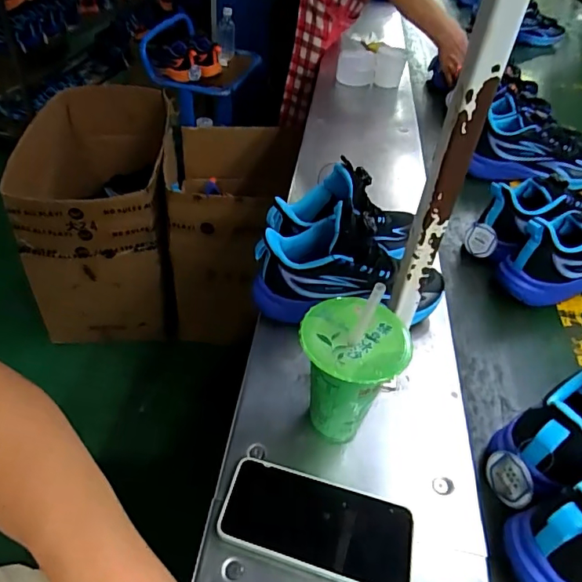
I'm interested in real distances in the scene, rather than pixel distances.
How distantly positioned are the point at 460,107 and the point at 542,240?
35.9 centimetres

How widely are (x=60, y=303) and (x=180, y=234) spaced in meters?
0.414

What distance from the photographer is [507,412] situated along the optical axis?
1.882 feet

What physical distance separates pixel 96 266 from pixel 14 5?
4.470 feet

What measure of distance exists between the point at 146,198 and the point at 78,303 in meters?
0.395

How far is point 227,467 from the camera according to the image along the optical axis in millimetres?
466

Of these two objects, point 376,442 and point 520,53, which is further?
point 520,53

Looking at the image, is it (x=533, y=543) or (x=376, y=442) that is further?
(x=376, y=442)

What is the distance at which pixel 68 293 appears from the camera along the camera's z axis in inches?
49.81

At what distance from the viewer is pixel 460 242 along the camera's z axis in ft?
2.600

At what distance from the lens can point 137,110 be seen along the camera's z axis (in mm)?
1534

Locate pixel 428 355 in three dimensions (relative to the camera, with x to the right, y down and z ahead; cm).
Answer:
(15.9, 7.5, 59.1)

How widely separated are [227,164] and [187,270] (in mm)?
402

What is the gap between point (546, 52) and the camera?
1.616 m

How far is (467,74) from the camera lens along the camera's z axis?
337mm

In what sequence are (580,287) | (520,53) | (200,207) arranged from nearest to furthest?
(580,287) < (200,207) < (520,53)

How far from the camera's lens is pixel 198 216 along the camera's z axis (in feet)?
3.765

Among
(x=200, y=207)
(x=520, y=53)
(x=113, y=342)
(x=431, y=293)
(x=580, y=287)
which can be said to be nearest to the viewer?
(x=431, y=293)

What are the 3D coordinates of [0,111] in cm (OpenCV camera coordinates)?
(-131.3, -81.1, 202.3)

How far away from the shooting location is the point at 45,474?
0.870 ft

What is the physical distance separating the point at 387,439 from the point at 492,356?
20.8 cm

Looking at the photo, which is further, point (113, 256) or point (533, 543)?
point (113, 256)

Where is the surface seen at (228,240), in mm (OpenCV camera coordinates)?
(-160, -129, 1204)
